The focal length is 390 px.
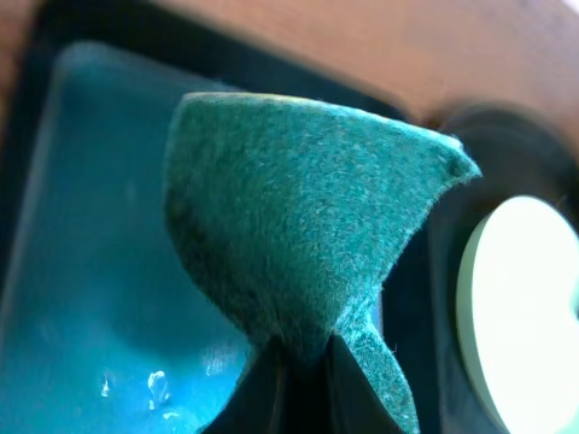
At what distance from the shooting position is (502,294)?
0.289 m

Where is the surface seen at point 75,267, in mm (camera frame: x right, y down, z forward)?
(-82, 19, 152)

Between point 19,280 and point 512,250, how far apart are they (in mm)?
321

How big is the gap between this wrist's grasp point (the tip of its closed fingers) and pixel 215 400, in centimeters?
9.2

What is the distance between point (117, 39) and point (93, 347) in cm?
12.7

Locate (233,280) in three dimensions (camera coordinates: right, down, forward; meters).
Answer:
(-0.013, 0.015, 0.092)

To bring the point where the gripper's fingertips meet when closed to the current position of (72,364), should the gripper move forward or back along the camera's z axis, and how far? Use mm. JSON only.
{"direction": "forward", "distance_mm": 49}

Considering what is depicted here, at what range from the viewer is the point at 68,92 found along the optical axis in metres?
0.165

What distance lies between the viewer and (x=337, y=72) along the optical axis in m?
0.258

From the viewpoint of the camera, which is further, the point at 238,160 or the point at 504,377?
the point at 504,377

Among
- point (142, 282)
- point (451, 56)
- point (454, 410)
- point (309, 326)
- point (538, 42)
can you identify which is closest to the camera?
point (309, 326)

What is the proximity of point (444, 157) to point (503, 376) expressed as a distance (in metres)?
0.246

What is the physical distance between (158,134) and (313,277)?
4.94 inches

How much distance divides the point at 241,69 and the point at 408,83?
159mm

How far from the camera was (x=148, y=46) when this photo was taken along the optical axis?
175 millimetres

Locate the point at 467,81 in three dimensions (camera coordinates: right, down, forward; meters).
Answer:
(0.160, -0.122, 0.344)

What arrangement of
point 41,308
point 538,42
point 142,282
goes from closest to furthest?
point 41,308 < point 142,282 < point 538,42

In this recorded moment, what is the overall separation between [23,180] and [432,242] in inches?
7.44

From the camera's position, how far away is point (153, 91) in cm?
18.4

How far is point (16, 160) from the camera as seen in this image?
5.89 inches

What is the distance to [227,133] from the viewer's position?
0.090m

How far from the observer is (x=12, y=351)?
0.136m

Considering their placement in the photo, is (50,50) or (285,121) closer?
(285,121)

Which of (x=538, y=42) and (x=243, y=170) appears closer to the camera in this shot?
(x=243, y=170)

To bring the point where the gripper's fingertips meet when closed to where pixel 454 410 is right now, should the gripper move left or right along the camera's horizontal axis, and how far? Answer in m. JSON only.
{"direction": "right", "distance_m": 0.099}

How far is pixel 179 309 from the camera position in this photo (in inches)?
6.64

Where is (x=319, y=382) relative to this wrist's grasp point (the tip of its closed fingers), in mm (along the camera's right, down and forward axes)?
(3, 1, -13)
